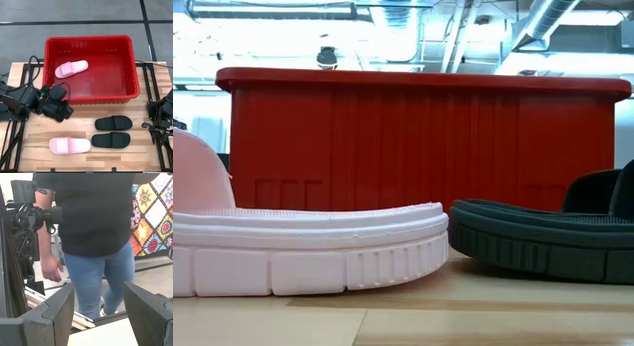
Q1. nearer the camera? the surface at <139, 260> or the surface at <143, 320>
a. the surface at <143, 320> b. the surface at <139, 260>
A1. a

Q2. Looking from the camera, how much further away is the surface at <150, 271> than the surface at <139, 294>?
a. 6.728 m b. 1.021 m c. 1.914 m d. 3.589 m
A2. c

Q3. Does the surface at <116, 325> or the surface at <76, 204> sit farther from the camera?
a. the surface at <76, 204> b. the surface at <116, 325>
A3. a

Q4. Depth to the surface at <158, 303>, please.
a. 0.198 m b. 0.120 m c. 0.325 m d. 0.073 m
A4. d

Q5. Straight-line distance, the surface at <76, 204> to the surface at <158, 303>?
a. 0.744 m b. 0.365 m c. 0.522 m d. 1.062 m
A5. c

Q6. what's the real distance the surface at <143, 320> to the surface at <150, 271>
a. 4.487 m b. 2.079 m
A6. b

